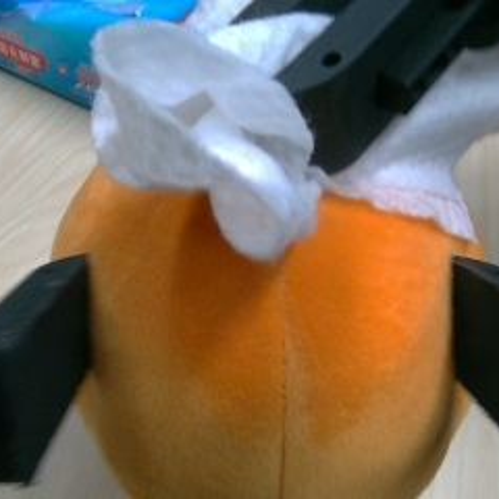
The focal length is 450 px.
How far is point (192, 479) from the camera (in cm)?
7.2
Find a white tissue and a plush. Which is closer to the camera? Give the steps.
White tissue: at (173, 88), depth ~ 5.4 cm
Plush: at (271, 389), depth ~ 7.5 cm
Depths: 5.4 < 7.5
Closer: white tissue
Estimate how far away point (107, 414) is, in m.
0.080
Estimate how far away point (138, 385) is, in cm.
7.5
